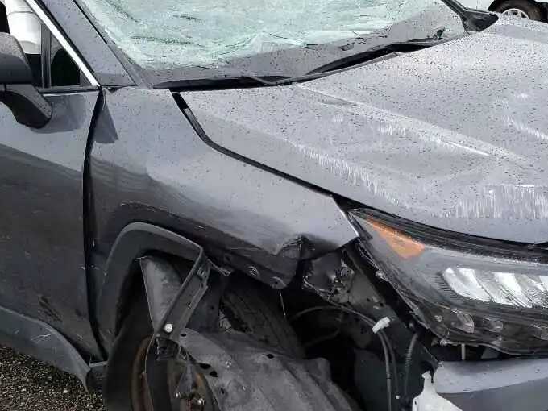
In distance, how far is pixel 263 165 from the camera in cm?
247

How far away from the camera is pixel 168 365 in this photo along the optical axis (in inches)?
109

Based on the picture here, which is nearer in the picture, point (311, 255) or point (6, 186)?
point (311, 255)

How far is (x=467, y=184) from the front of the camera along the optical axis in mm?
2316

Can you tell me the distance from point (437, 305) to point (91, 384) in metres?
1.33

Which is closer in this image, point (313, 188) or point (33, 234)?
point (313, 188)

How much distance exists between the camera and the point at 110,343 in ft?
9.77

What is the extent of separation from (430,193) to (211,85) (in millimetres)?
796

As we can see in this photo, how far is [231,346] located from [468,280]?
2.21ft

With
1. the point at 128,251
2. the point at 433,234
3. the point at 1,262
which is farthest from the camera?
the point at 1,262

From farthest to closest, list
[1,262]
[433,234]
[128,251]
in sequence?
[1,262], [128,251], [433,234]

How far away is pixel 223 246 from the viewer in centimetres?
249

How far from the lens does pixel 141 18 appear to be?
304 centimetres

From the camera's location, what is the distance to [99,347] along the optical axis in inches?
120

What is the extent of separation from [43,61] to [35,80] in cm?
7

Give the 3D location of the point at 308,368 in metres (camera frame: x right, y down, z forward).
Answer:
(0.09, 0.42, 2.54)

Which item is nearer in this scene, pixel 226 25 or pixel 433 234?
pixel 433 234

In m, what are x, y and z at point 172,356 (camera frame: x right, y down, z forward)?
(-0.27, 0.40, 2.64)

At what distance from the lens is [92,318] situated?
3000 mm

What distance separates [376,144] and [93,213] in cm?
87

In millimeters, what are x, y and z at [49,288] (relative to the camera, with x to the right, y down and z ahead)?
(-701, 258, 3099)

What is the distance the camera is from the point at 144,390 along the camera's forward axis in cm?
299

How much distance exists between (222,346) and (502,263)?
754 millimetres
